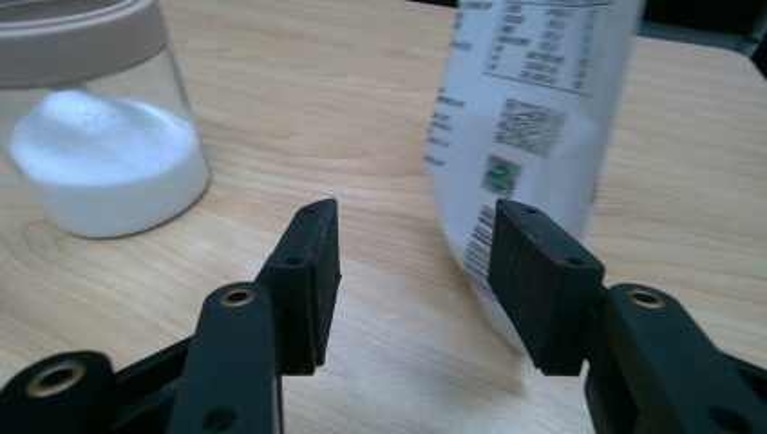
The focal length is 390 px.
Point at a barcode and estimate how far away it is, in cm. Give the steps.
Location: (530, 122)
Edge pixels: (500, 117), (558, 137)
Size in pixels = sqrt((558 - 500)^2 + (137 - 117)^2) = 61 px
Real size: about 2.0 cm
Distance from the camera = focal length * real size / size in pixels = 390 * 2.0 / 61 = 12.8 cm
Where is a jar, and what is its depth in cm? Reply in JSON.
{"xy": [100, 140], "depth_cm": 15.3}
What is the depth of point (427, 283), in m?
0.170
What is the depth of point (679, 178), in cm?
23.4
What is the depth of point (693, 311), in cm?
16.4
